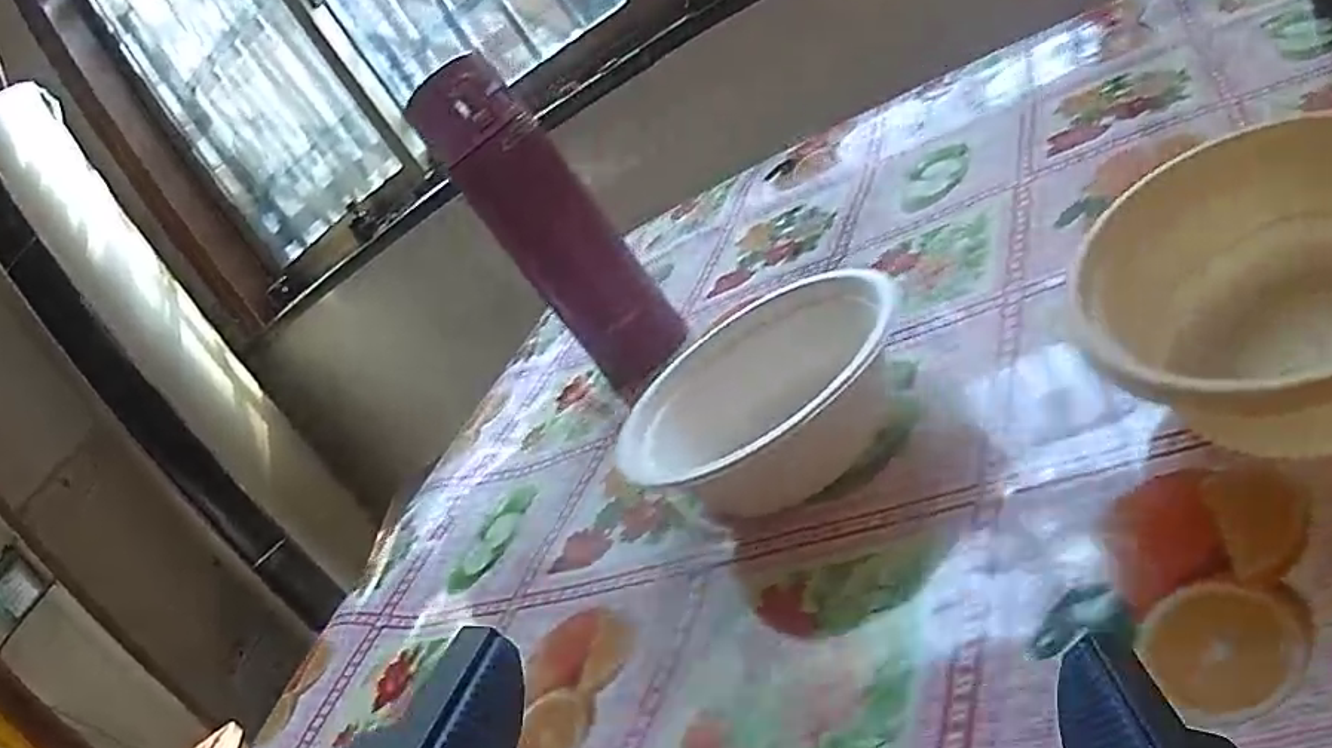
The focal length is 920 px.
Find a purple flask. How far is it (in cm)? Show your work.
Pixel: (544, 226)
Opposite edges: (510, 255), (590, 193)
Size in pixels = sqrt((590 - 510)**2 + (255 - 193)**2) = 101 px
Real size ~ 6.1 cm
Depth = focal length * real size / size in pixels = 920 * 6.1 / 101 = 55.6 cm
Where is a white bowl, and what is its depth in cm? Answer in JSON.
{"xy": [759, 397], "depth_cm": 41.4}
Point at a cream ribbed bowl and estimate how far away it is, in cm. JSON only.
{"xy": [1294, 300], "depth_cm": 27.4}
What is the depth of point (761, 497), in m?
0.341
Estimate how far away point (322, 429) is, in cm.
209.3
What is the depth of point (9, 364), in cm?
159.4
